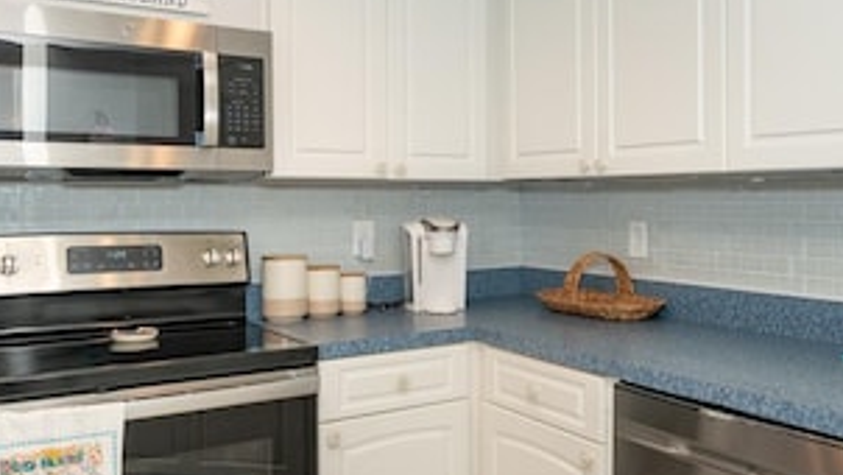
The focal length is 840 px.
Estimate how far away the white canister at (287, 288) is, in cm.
261.3
